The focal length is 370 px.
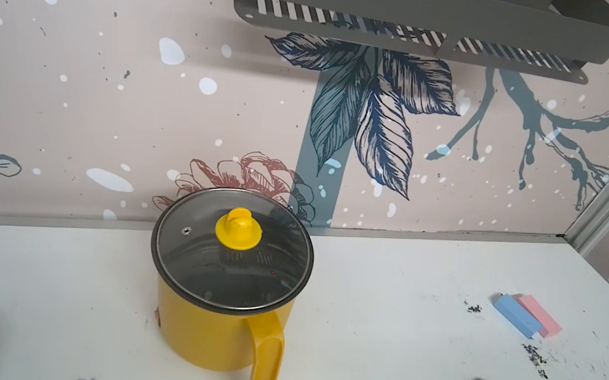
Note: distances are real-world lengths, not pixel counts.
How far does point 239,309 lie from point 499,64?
1.103 ft

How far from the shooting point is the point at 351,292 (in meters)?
0.555

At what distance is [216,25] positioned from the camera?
0.450 metres

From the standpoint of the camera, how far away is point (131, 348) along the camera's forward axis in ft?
1.328

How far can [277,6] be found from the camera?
0.330 meters

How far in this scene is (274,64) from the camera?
0.499 m

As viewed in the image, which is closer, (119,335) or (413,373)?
(119,335)

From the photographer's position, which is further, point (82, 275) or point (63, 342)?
point (82, 275)

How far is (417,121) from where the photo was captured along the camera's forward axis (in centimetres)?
61.1

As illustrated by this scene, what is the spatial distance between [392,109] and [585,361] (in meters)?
0.440

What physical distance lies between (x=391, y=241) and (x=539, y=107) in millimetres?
320

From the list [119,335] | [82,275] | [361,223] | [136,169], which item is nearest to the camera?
[119,335]

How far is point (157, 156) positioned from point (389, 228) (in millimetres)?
439

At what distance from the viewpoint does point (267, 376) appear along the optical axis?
0.353m

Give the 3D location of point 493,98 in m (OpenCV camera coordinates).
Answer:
(0.298, -0.137, 0.619)

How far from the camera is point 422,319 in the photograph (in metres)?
0.555

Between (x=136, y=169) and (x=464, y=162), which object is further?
(x=464, y=162)

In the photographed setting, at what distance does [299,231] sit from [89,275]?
27.3cm

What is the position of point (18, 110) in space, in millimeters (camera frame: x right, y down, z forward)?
(-359, -94, 442)

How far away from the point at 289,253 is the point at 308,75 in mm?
243

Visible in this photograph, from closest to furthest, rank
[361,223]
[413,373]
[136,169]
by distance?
[413,373], [136,169], [361,223]

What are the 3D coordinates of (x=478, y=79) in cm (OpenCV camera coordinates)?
(26.4, -15.9, 59.5)

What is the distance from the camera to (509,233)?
2.695 ft
